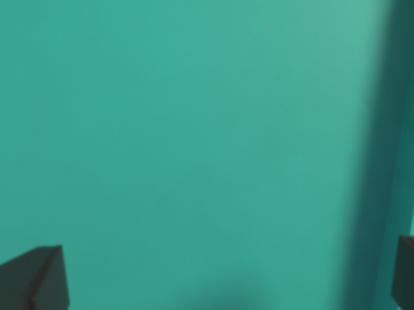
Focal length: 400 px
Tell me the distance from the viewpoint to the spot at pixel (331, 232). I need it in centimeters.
~14.4cm.
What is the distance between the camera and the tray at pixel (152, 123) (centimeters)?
~13.9cm.
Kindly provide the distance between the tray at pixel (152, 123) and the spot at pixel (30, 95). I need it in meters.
~0.044m.
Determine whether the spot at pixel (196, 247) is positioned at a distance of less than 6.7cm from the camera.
No.
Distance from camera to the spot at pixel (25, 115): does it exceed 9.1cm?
Yes.
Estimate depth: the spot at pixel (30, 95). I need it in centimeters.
~13.6cm.
